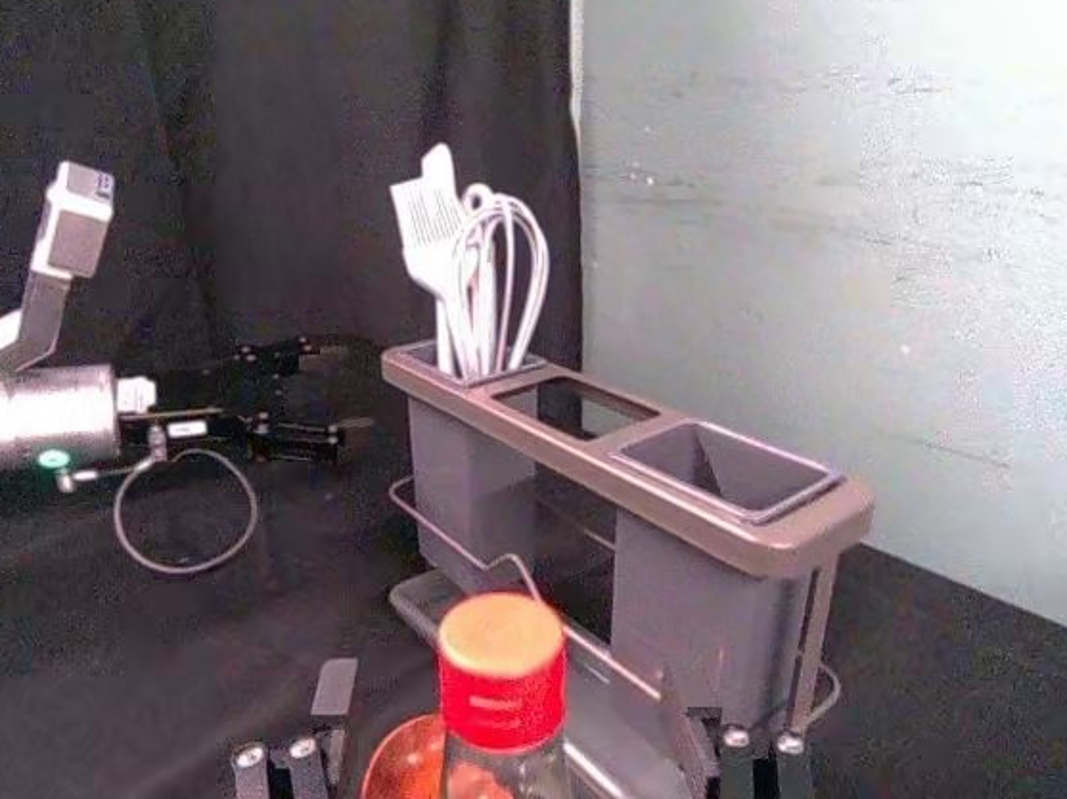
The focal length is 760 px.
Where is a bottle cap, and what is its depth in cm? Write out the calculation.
Position in the image: (502, 639)
Endpoints: (501, 593), (501, 750)
Span in the image = 750 - 593 = 157 px
Physical span ≈ 3.5 cm
Distance = focal length · physical span / span in the image = 760 · 3.5 / 157 = 16.9 cm
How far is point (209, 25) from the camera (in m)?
0.79
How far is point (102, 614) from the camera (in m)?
0.45
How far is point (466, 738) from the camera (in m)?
0.17
